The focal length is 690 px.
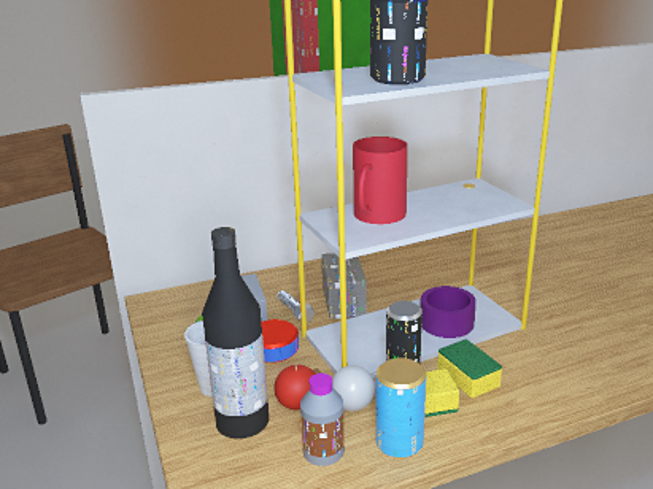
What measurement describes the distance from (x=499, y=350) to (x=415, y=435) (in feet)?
0.977

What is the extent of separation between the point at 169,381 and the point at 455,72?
0.647 m

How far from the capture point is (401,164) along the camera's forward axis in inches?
40.19

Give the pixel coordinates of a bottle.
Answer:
(323, 423)

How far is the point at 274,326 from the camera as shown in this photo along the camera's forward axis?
3.818 feet

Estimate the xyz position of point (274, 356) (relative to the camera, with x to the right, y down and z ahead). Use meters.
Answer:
(-0.084, 0.181, 1.119)

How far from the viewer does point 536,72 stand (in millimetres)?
989

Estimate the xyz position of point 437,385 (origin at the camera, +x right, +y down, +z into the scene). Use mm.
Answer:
(163, 206, 995)

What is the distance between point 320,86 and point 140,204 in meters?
0.651

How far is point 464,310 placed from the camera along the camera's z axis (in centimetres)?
114.3

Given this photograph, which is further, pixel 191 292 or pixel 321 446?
pixel 191 292

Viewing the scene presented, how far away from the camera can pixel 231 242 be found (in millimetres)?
867

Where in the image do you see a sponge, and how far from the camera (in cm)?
(471, 367), 103.0 cm

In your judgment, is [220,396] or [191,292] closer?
[220,396]

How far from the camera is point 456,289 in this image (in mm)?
1207

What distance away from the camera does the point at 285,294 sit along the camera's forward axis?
4.193 feet

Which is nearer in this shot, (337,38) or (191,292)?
(337,38)

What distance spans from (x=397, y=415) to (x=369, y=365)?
0.213 metres

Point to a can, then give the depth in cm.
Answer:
(401, 407), 87.8 cm

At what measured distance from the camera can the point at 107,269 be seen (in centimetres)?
231.1
